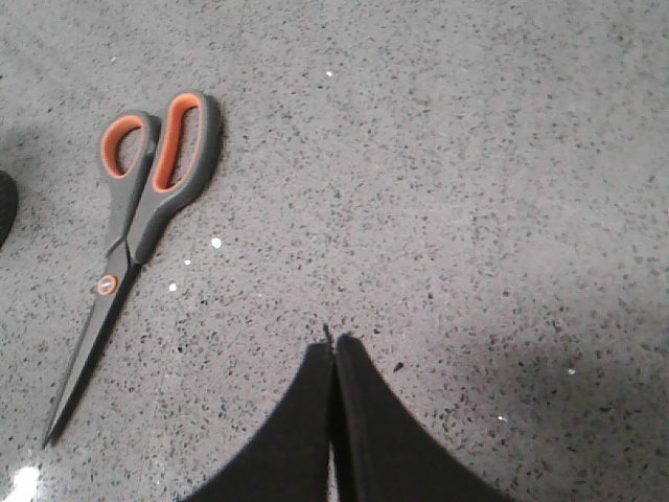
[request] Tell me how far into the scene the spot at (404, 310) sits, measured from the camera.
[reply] 220 millimetres
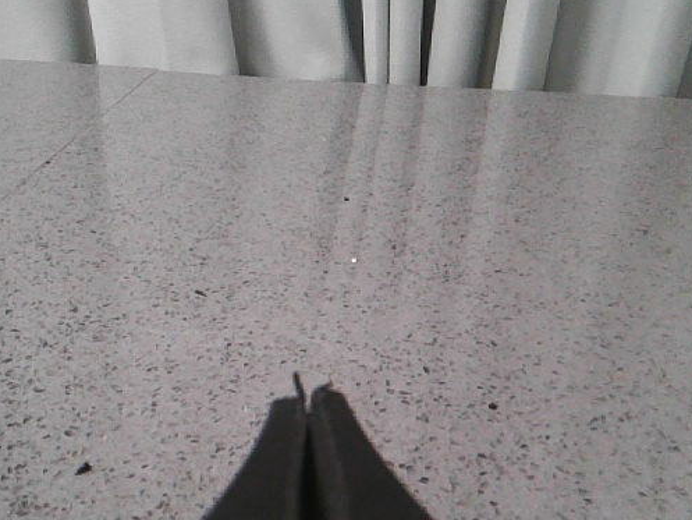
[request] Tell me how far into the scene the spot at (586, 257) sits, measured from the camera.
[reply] 335 millimetres
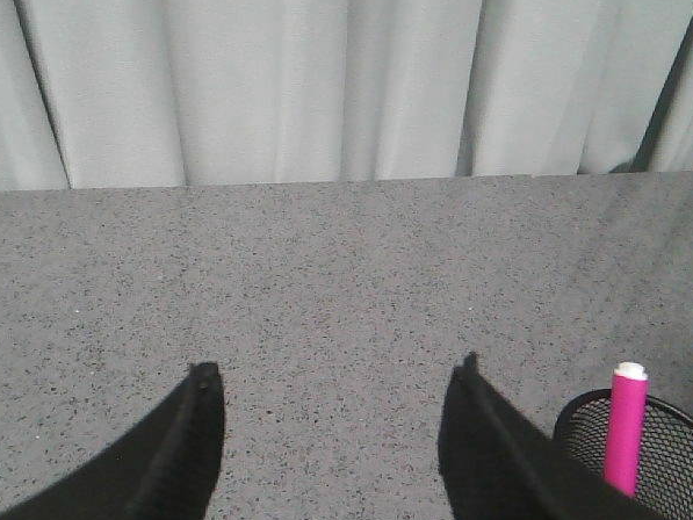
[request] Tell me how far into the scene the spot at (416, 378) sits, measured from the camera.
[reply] 414 millimetres
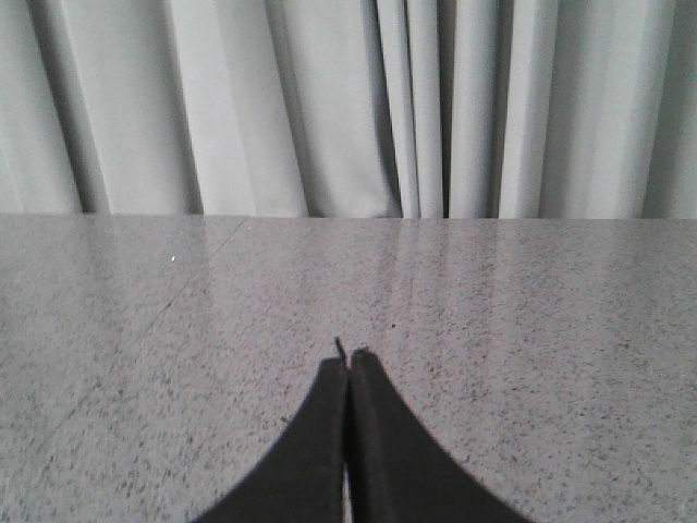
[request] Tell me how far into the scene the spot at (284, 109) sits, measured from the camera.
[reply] 627 millimetres
